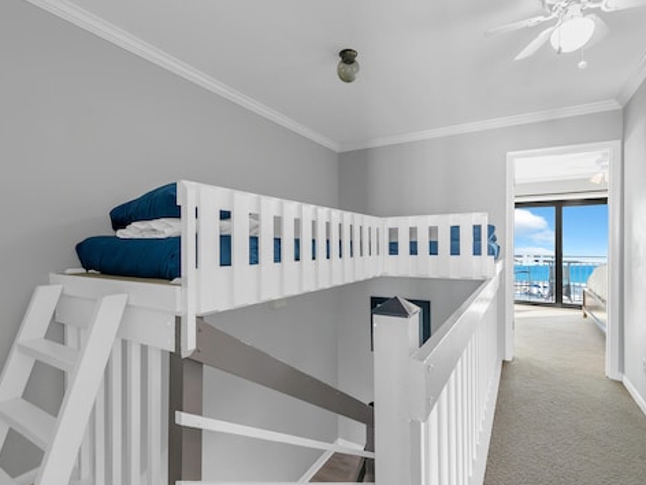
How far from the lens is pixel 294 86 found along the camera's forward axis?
263 centimetres

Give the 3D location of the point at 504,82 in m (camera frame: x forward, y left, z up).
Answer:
(2.55, -1.29, 1.13)

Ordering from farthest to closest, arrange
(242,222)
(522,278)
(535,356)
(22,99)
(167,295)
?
(522,278) > (535,356) > (22,99) > (242,222) > (167,295)

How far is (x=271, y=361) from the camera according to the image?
136 centimetres

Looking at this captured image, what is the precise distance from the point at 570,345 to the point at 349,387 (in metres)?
2.37

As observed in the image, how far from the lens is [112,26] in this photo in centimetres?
190

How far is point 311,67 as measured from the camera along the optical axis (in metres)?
2.36

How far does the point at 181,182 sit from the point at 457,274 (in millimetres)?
2037

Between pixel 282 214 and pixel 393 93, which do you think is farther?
pixel 393 93

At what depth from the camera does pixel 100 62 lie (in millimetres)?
1875

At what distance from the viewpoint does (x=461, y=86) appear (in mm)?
2615

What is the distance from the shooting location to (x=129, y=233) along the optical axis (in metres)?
1.52

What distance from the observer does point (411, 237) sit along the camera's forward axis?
2888 mm

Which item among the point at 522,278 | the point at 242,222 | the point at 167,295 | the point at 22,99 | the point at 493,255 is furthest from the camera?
the point at 522,278

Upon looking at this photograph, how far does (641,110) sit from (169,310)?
312 centimetres

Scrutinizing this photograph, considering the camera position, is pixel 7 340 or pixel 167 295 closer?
pixel 167 295

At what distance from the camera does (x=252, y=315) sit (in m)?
2.76

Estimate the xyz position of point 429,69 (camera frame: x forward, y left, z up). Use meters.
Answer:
(2.35, -0.69, 1.12)

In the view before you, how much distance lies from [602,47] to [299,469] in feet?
12.7

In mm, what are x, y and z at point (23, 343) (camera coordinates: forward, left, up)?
(1299, 1069, -363)

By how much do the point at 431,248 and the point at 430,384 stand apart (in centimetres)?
211

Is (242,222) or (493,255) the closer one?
(242,222)

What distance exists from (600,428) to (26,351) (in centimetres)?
283
